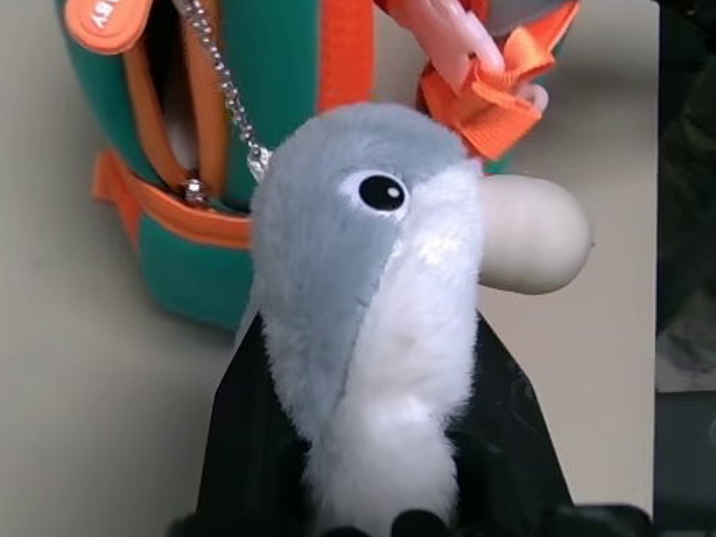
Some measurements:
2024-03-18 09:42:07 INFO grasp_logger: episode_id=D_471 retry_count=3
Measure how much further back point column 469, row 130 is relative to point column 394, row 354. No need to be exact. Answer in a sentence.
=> My estimate is 129 millimetres.
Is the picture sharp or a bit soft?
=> The picture is a bit soft, with fine detail slightly smeared.
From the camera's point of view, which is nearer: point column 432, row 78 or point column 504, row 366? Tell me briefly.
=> Point column 504, row 366, by the look of it.
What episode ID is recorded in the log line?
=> The episode ID is D_471.
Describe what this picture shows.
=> A grey and white plush toy with a round black-and-white eye is at a black gripper, in front of a green and orange zipped bag and a smooth off-white rounded object on a pale surface.
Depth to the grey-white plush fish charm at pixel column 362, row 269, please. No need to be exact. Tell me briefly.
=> About 83 millimetres.
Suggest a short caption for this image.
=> Plush toy at a robot gripper
